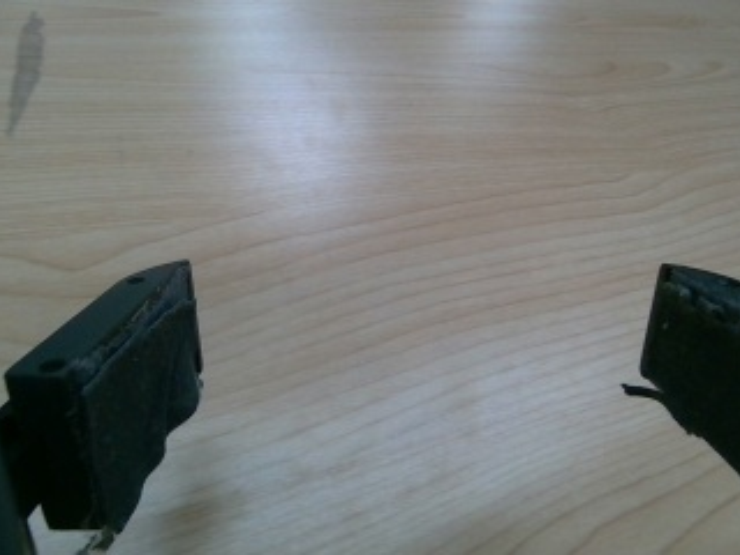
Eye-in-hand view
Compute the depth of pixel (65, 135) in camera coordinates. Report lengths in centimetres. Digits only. 17.5
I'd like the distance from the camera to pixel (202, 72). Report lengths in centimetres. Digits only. 21.5
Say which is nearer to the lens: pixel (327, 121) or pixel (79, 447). pixel (79, 447)
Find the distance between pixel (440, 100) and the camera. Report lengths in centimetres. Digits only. 23.4
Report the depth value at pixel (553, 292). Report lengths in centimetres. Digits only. 16.7
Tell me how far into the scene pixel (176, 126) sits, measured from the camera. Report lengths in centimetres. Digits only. 18.8
